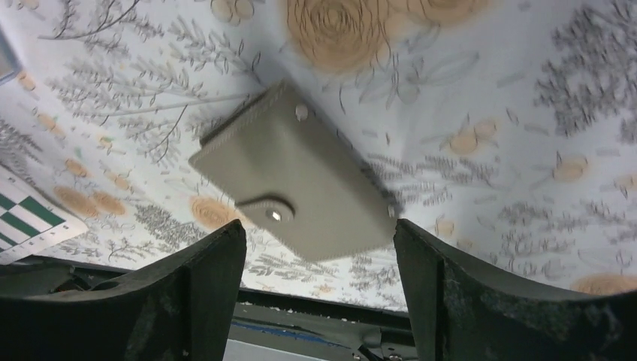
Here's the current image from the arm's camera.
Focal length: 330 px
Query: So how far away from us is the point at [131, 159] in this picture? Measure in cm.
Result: 22.2 centimeters
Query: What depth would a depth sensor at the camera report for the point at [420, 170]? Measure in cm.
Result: 16.5 centimeters
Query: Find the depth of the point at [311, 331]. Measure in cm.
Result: 35.6 centimeters
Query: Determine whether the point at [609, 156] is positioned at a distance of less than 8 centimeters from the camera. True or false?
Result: False
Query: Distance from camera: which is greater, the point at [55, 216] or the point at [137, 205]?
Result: The point at [55, 216]
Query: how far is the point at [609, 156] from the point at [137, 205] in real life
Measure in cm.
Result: 30.2 centimeters
